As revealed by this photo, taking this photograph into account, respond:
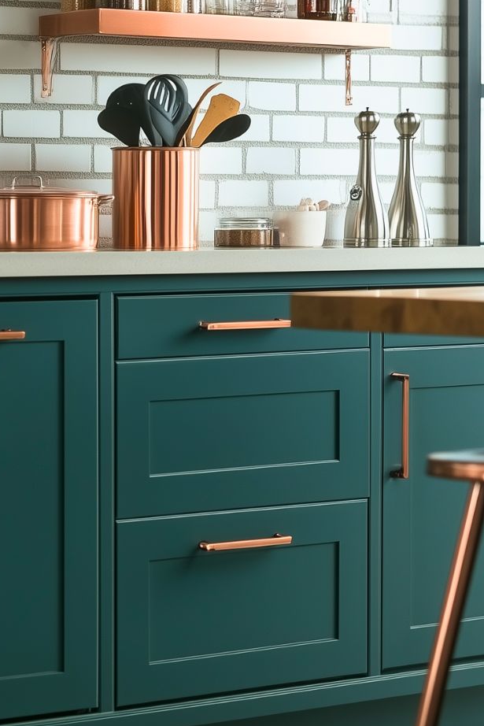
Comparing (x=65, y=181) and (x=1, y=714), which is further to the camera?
(x=65, y=181)

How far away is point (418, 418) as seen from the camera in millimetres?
3879

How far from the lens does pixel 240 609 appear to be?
11.9 feet

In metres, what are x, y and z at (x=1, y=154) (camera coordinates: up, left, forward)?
(0.47, 0.54, 4.03)

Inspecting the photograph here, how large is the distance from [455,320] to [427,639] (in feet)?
5.86

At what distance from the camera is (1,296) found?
3.34 metres

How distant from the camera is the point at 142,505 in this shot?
3.52m

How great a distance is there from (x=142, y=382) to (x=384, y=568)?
0.71 metres

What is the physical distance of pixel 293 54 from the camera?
4.48 meters

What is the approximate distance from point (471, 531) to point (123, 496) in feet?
4.64

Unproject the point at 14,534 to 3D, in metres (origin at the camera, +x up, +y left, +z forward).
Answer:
(-0.32, 0.42, 3.38)

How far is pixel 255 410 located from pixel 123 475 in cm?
32

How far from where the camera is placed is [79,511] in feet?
11.3

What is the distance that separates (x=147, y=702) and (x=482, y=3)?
7.60ft

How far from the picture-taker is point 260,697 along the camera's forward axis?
3.67 m

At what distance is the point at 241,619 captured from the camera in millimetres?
3643

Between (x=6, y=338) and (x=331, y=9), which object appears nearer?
(x=6, y=338)

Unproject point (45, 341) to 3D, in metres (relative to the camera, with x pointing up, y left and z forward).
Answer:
(0.04, 0.37, 3.39)

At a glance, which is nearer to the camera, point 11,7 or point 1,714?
point 1,714

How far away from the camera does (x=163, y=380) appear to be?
11.6 feet

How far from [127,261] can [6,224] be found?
0.28 m
